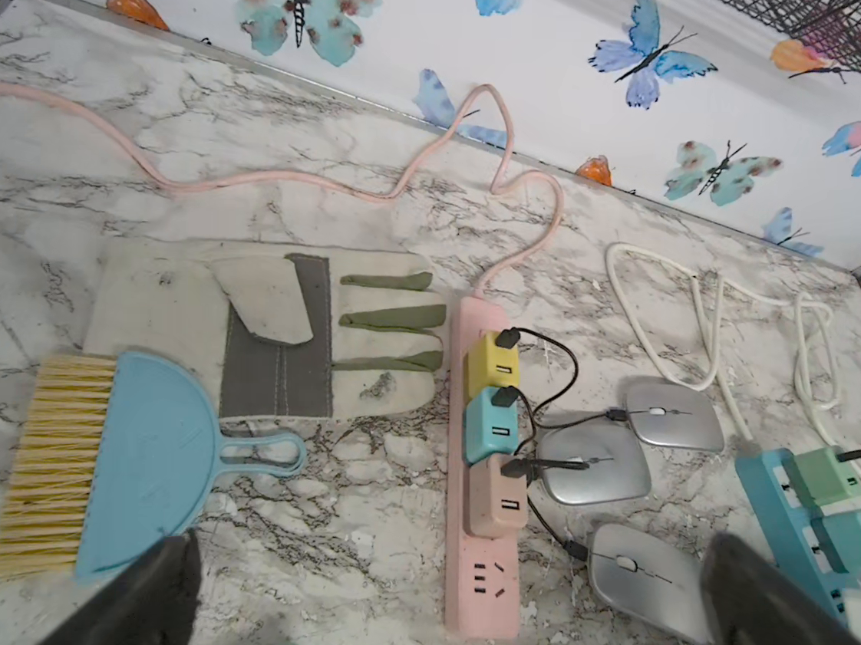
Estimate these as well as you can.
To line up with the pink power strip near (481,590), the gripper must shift right.
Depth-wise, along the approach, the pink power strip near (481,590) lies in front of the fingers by 14.4 cm.
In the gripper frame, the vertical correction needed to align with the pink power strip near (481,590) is 23.6 cm down.
